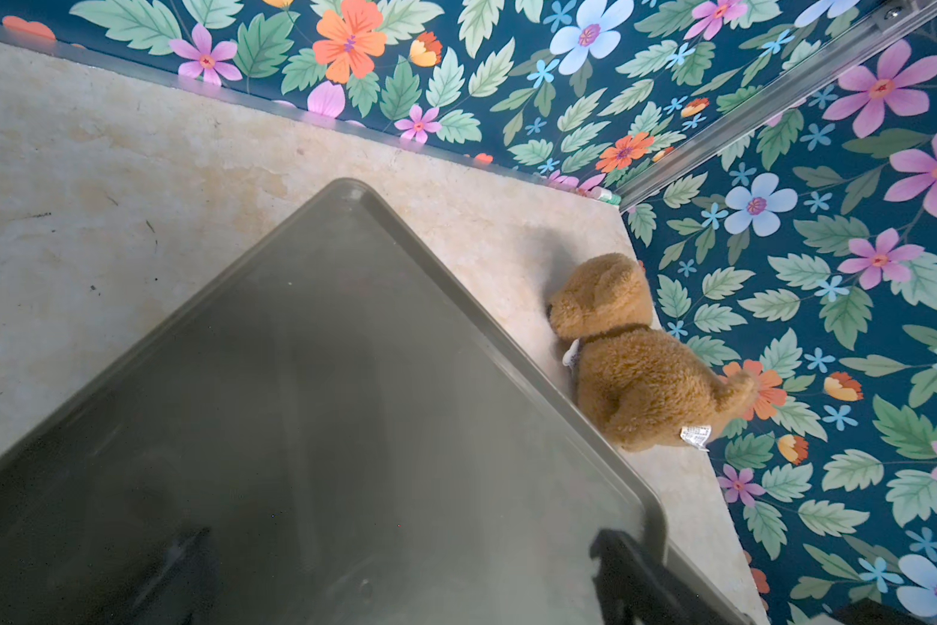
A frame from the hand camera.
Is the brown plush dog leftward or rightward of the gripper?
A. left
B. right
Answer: B
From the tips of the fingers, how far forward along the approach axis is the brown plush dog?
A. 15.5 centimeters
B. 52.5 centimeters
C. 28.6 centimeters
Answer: C
